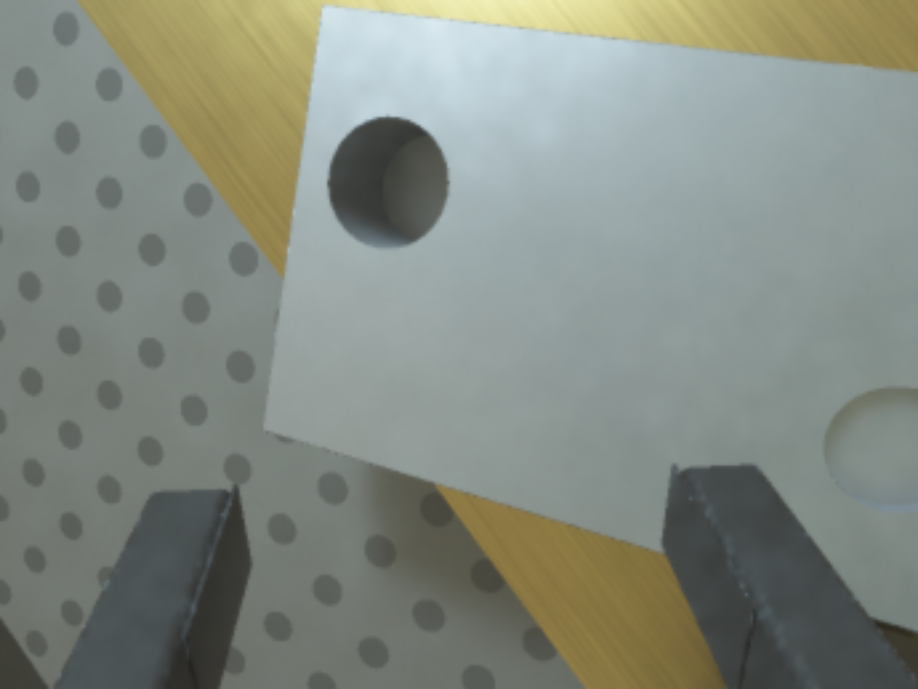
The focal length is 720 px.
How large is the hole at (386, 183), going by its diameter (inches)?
1.3
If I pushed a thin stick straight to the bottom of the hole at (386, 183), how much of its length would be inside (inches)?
1.5
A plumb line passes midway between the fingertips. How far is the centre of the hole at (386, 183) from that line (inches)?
2.8
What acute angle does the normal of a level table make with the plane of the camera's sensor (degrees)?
72
